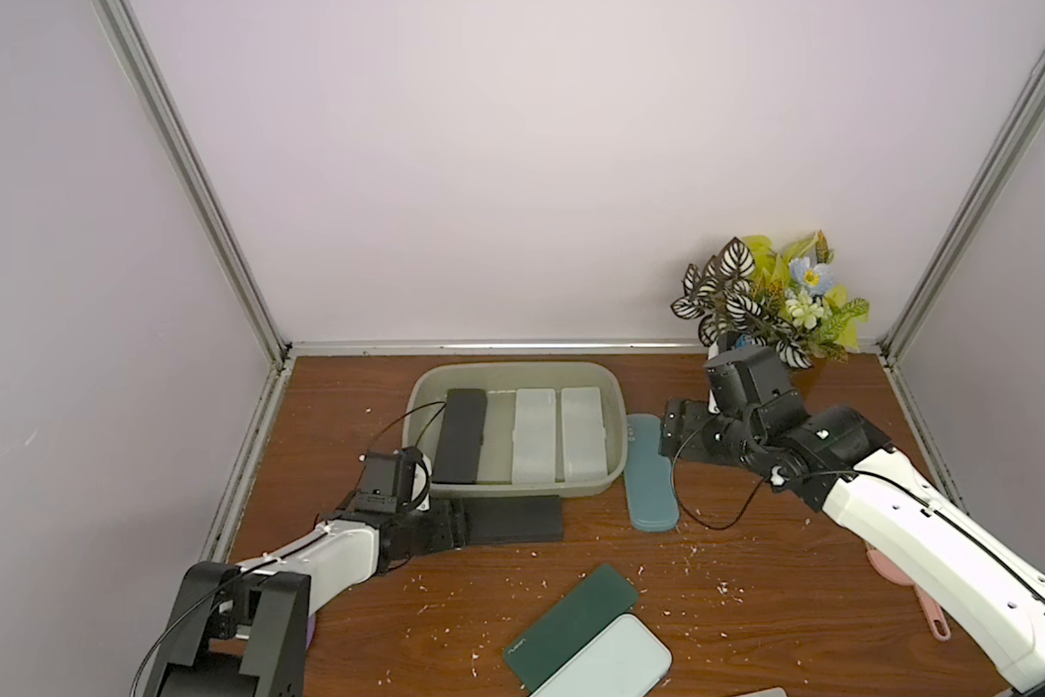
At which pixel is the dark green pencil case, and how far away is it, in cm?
(590, 609), 89.8 cm
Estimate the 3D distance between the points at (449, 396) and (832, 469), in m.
0.741
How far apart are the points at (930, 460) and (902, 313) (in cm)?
27.5
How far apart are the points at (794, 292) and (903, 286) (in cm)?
31.9
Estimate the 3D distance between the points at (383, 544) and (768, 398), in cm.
42.4
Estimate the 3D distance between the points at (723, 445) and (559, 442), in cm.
44.8
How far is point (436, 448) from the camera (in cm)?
106.2
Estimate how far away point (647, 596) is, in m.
0.926
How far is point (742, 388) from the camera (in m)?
0.590
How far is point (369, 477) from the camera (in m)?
0.766
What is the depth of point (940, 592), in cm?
47.6
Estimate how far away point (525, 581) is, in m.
0.938
